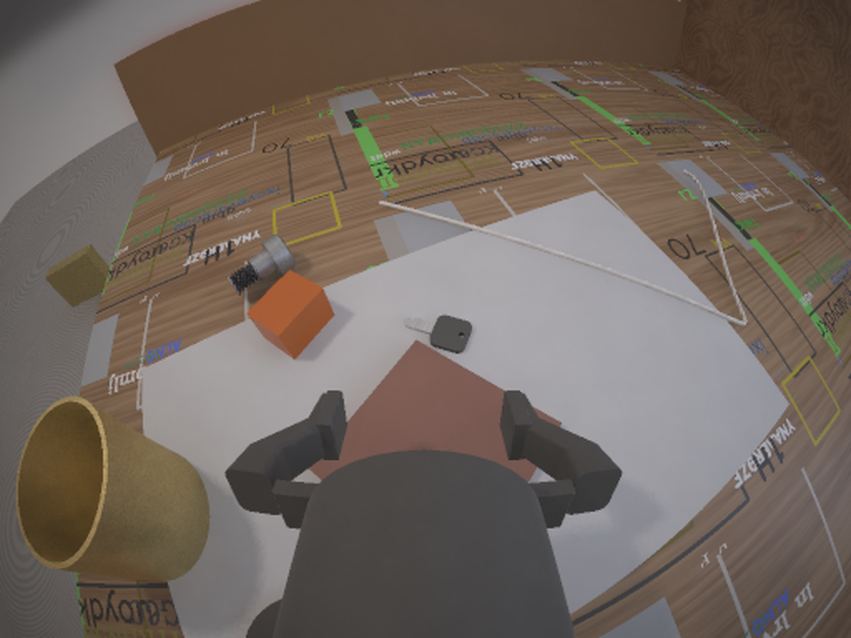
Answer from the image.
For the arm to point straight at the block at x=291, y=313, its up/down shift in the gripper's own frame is 0.012 m up.
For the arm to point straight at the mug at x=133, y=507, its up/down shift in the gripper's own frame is 0.028 m down.
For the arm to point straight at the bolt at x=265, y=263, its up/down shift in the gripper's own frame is 0.031 m up.
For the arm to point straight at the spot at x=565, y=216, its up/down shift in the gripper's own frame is 0.057 m up.
